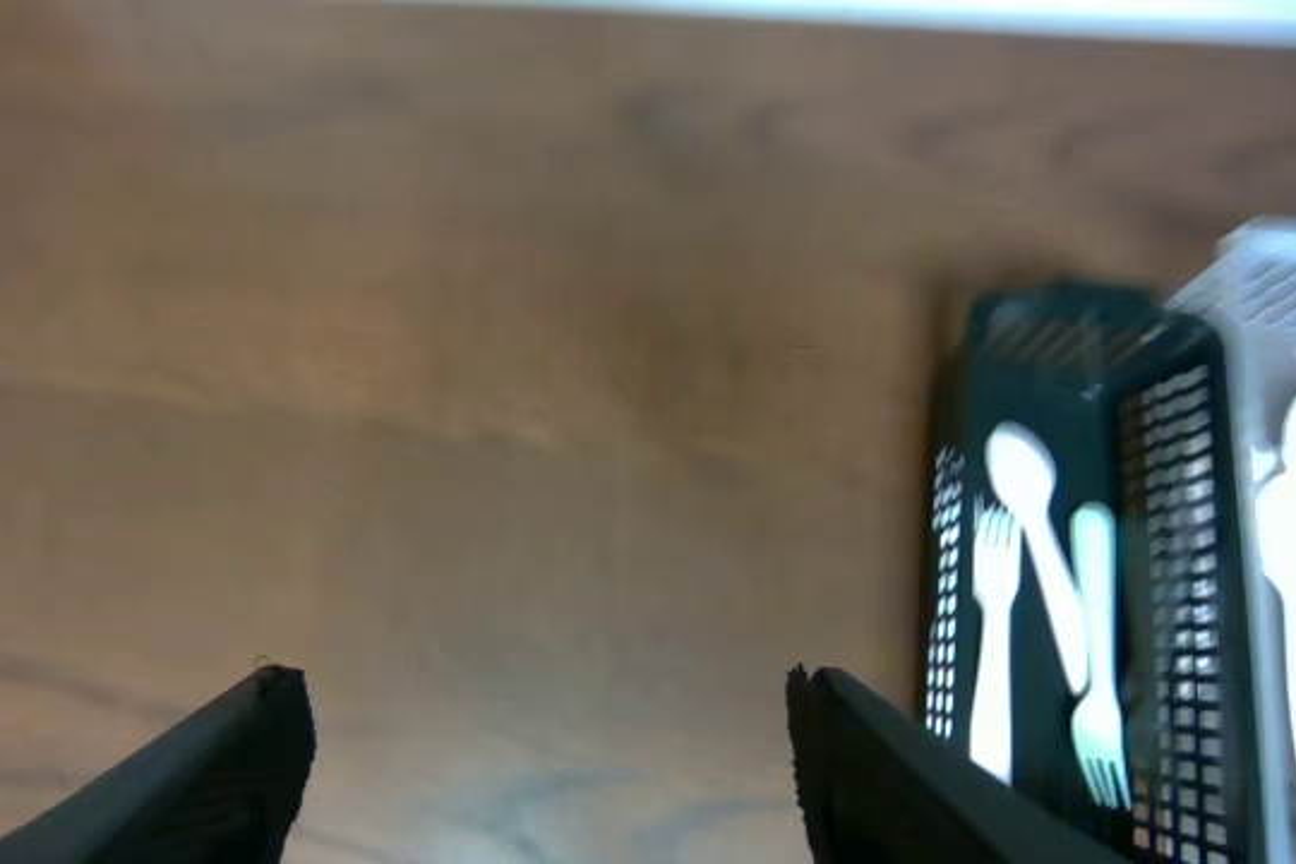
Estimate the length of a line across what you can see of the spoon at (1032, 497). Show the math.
Actual size ≈ 12.7 cm
Edges: (1004, 422), (1084, 636)
Size in pixels = √((1084 - 1004)² + (636 - 422)²) = 228 px
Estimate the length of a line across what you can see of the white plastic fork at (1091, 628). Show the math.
Actual size ≈ 16.2 cm
Edges: (1083, 505), (1104, 807)
Size in pixels = √((1104 - 1083)² + (807 - 505)²) = 303 px
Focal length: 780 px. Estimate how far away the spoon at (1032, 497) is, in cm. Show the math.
Distance = focal length × actual size / size in pixels = 780 × 12.7 / 228 = 43.4 cm
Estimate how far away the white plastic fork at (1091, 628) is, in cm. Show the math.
Distance = focal length × actual size / size in pixels = 780 × 16.2 / 303 = 41.7 cm
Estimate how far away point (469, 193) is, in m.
0.55
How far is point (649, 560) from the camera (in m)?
0.47
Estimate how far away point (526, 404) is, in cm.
50.3
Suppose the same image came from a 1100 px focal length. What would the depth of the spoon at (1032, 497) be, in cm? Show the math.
Distance = focal length × actual size / size in pixels = 1100 × 12.7 / 228 = 61.3 cm
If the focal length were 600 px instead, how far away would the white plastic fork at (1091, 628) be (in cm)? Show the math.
Distance = focal length × actual size / size in pixels = 600 × 16.2 / 303 = 32.1 cm
